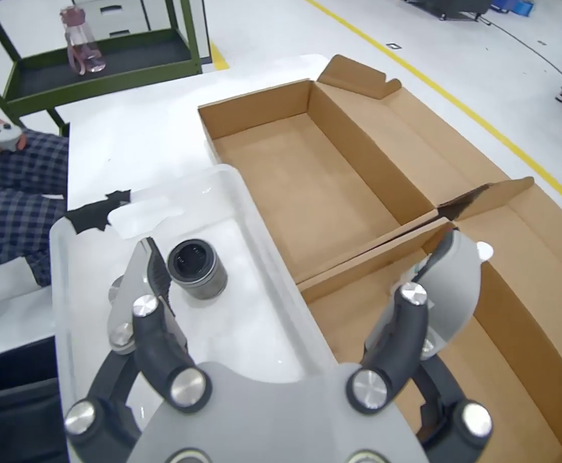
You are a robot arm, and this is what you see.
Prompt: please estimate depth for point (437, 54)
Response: It's roughly 200.7 cm from the lens.

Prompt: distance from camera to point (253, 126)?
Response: The camera is 44.2 cm from point (253, 126).

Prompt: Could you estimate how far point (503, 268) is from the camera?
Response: The camera is 25.3 cm from point (503, 268).

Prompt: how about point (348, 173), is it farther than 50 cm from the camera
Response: no

